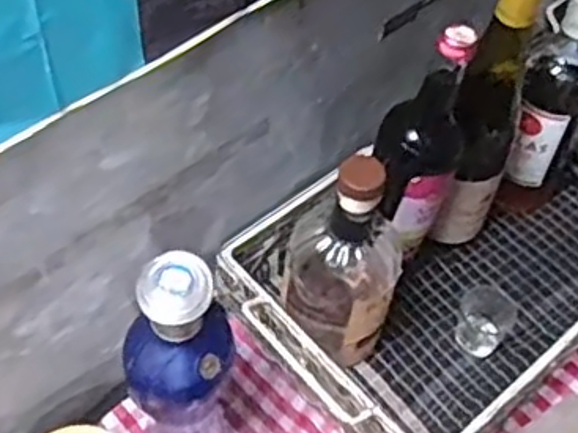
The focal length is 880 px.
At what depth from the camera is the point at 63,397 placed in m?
0.739

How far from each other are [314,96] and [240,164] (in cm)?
8.8

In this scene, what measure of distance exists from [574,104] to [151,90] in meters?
0.400

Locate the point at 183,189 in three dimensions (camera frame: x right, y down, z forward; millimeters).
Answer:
(-81, -21, 673)

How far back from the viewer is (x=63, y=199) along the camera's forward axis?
584 mm

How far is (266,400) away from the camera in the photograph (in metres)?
0.789

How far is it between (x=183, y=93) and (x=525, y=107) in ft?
1.122

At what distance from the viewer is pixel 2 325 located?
24.55 inches

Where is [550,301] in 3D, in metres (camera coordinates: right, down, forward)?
(0.244, 0.079, 0.837)

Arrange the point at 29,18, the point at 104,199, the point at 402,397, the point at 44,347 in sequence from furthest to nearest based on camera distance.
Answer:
the point at 402,397, the point at 44,347, the point at 104,199, the point at 29,18

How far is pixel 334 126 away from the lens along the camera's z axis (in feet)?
2.623

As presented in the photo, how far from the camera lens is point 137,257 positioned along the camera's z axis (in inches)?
26.95

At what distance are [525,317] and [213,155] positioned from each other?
33.9 cm

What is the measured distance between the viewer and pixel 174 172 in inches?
25.70

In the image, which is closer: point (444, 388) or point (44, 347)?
point (44, 347)

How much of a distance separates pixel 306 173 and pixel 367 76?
4.11 inches

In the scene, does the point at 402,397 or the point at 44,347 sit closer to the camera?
the point at 44,347

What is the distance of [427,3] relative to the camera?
763 millimetres

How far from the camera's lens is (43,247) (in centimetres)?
60.4

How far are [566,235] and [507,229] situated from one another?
0.057 metres

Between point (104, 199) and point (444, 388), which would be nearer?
point (104, 199)

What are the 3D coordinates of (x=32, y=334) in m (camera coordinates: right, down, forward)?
(-0.192, 0.088, 0.659)

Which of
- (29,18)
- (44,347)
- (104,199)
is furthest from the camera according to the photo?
(44,347)
